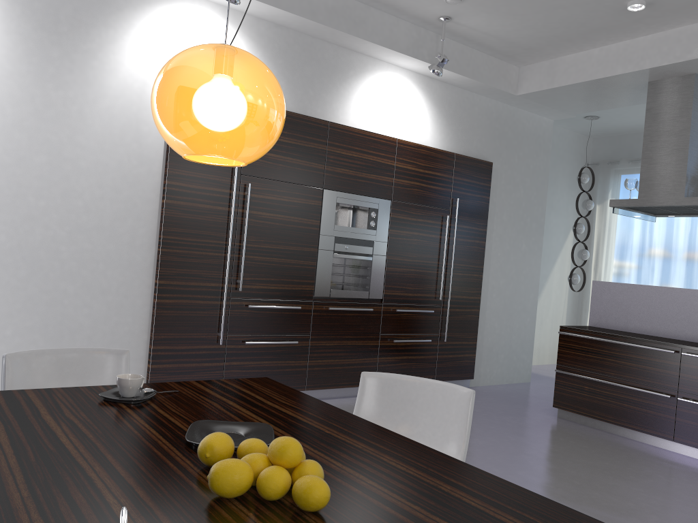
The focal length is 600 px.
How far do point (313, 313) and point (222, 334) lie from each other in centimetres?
90

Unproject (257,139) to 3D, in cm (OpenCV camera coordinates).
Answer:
(-24, -32, 157)

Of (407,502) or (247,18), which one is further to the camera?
(247,18)

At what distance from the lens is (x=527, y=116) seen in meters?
7.06

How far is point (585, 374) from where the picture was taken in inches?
212

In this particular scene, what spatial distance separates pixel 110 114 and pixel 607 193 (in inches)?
287

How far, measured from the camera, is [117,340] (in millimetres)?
4424

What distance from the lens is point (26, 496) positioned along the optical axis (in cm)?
116

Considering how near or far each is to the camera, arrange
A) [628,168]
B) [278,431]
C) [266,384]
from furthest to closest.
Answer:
1. [628,168]
2. [266,384]
3. [278,431]

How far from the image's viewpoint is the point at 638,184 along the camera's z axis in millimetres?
5954

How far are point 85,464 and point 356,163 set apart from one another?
14.6 ft

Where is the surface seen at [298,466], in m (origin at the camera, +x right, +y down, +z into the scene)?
(-0.11, 0.44, 1.29)

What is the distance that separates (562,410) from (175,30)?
4.66 meters

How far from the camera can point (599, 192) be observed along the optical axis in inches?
357

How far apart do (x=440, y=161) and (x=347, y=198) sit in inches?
48.9

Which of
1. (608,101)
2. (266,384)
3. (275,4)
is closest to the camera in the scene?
(266,384)

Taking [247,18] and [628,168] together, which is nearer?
[247,18]

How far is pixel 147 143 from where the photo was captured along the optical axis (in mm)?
4478

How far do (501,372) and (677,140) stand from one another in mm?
3100

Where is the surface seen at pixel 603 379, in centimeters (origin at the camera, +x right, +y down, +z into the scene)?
(221, 103, 524)

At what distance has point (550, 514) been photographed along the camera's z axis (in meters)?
1.30

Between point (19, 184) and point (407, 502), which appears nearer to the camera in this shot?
point (407, 502)

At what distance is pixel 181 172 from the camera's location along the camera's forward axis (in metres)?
4.58
